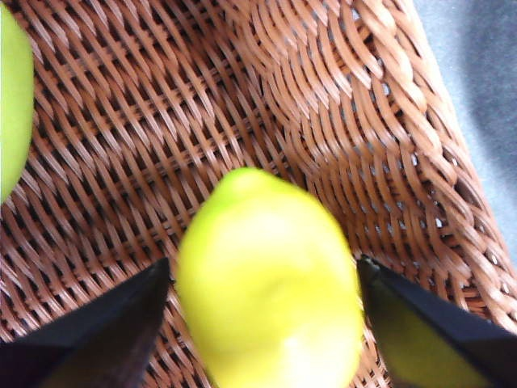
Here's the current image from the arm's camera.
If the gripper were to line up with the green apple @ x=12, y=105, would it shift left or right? Left!
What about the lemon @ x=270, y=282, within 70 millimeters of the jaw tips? yes
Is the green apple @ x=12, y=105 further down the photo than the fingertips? No
